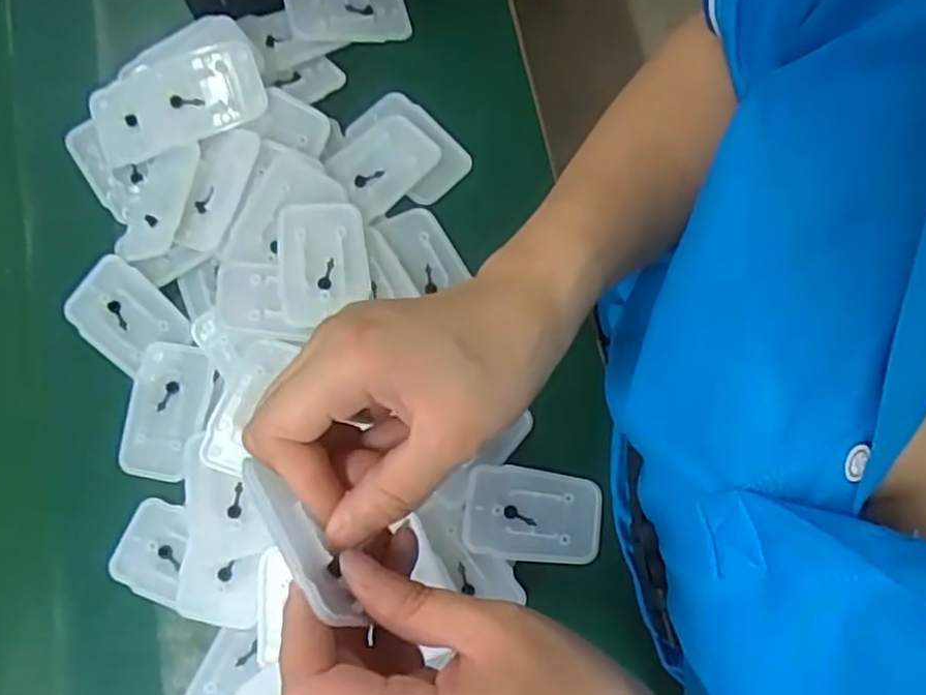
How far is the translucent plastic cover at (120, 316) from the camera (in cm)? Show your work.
Endpoints: (100, 260), (190, 345)
Real size ≈ 6.6 cm
Size in pixels = √((190 − 100)² + (345 − 260)²) = 124 px
Focal length ≈ 740 px
Distance from the camera = focal length × real size ÷ size in pixels = 740 × 6.6 ÷ 124 = 39.4 cm
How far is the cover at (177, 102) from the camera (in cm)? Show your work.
Endpoints: (96, 131), (259, 71)
Real size ≈ 9.5 cm
Size in pixels = √((259 − 96)² + (131 − 71)²) = 174 px
Distance from the camera = focal length × real size ÷ size in pixels = 740 × 9.5 ÷ 174 = 40.4 cm
